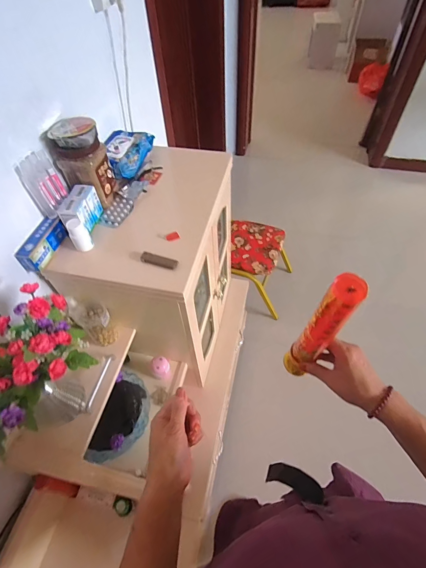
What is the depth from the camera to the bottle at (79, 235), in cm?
65.5
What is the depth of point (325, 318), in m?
0.39
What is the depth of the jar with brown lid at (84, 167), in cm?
70.3
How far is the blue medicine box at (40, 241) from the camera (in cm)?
65.8
